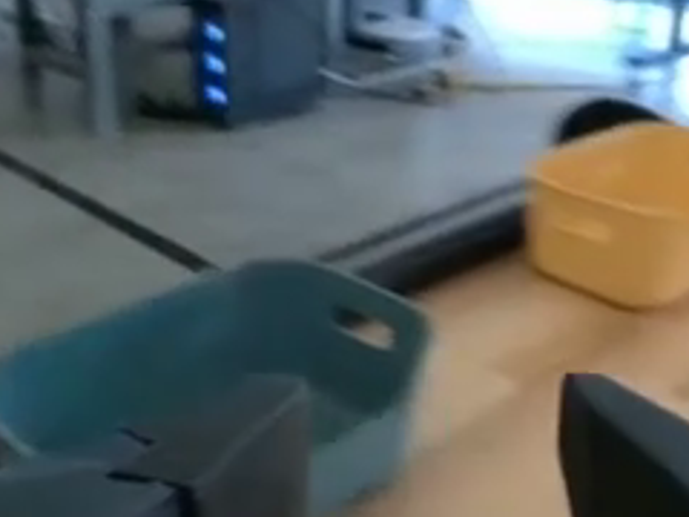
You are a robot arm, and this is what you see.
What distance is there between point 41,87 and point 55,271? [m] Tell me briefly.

Looks like 1.66 m.

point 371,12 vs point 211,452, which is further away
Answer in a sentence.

The more distant is point 371,12.

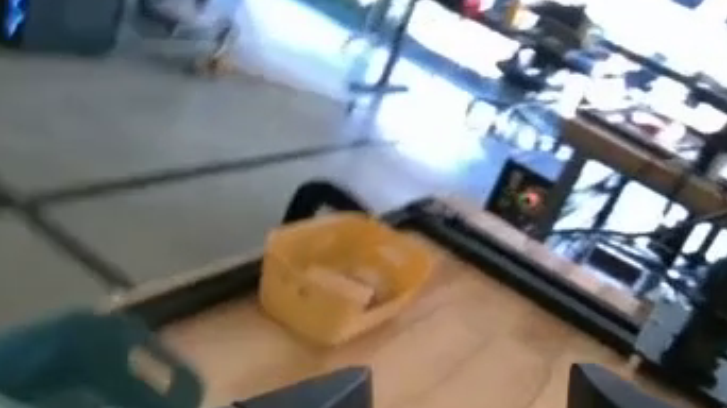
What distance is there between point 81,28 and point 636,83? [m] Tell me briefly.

Looks like 3.03 m.

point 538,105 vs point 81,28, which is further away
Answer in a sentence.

The more distant is point 538,105.

